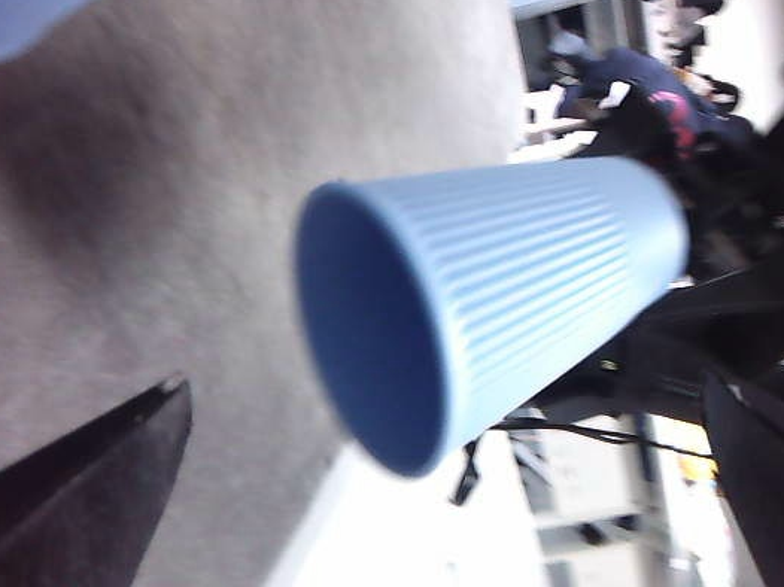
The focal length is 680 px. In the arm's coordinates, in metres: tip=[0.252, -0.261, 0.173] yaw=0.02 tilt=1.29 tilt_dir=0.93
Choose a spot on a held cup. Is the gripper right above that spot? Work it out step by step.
Held cup: pixel (480, 304)
Spot straight below the gripper: left of the image
Offset right in the image ~ 0.010 m
Offset up in the image ~ 0.021 m
Image right, in the arm's axes = (cos(yaw), sin(yaw)) = (cos(0.02), sin(0.02)) = (1.000, 0.020)
Image up, in the arm's axes = (-sin(yaw), cos(yaw)) = (-0.020, 1.000)
Move = offset right * image right + offset up * image up = 0.010 * (1.000, 0.020) + 0.021 * (-0.020, 1.000) = (0.010, 0.021) m
Target = tip + move = (0.252, -0.261) + (0.010, 0.021) = (0.262, -0.240) m
Length of the move = sqrt(0.010**2 + 0.021**2) = 0.023 m
Lined up (within 0.02 m)? 0.023 >= 0.02, so no
